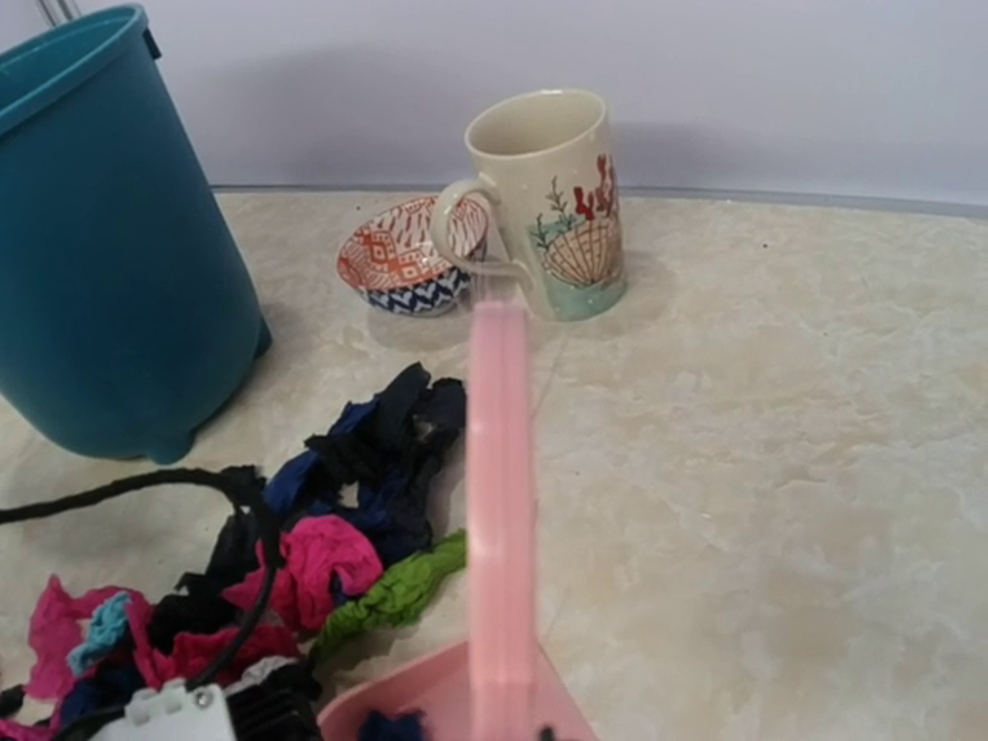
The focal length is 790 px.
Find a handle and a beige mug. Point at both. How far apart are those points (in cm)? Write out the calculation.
Handle: pixel (499, 425), depth ≈ 13.1 cm
Beige mug: pixel (530, 178), depth ≈ 46.5 cm
Gap across the image ≈ 12.7 cm
Depth gap = 46.5 - 13.1 = 33.4 cm
Straight-line distance = √(gap across the image² + depth gap²) = √(12.7² + 33.4²) = 35.7 cm
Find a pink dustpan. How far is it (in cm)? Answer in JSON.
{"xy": [488, 687], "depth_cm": 10.9}
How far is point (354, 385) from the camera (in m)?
0.562
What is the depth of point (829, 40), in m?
0.515
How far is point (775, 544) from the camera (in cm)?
38.3
